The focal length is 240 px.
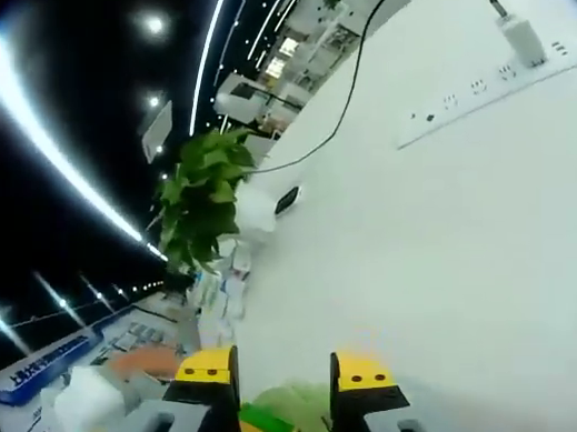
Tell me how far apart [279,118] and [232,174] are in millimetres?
4071

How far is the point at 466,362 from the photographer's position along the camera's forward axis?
0.10 m

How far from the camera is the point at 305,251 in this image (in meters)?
0.39

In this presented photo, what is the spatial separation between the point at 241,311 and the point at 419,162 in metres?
0.54

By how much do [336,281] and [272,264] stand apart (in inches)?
10.18

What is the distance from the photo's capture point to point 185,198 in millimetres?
463

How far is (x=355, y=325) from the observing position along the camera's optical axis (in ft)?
0.69

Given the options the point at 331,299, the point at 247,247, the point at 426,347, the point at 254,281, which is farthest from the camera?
the point at 247,247

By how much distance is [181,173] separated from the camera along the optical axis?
46.4 centimetres

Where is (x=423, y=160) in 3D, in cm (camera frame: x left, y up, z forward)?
(-14.1, 6.2, 21.6)

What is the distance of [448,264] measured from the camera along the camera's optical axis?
0.479 feet

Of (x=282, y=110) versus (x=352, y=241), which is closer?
(x=352, y=241)

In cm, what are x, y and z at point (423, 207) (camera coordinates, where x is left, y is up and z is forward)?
(-12.5, 1.1, 19.5)

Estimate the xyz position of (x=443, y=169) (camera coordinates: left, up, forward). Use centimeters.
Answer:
(-14.5, 4.8, 18.6)

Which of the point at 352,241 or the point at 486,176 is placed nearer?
the point at 486,176

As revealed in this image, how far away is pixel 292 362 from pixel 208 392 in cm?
26.0

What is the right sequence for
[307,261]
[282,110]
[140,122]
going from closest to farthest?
[307,261] → [140,122] → [282,110]

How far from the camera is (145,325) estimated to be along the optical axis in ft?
12.47

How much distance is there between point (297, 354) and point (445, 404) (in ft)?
0.72

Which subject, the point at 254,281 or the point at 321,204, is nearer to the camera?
the point at 321,204

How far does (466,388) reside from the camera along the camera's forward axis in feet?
0.27

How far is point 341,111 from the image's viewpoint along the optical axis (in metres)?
0.52

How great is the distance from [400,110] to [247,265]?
56.1cm
